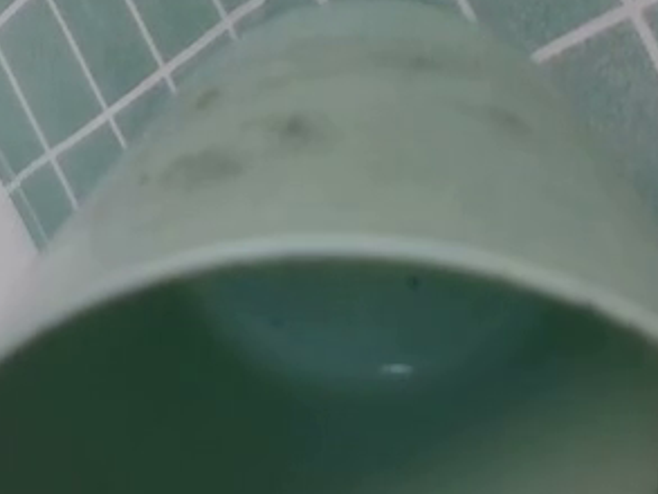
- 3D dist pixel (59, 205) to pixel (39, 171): 15 mm.
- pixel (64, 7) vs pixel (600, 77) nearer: Pixel (600, 77).
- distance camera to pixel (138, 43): 414 mm.
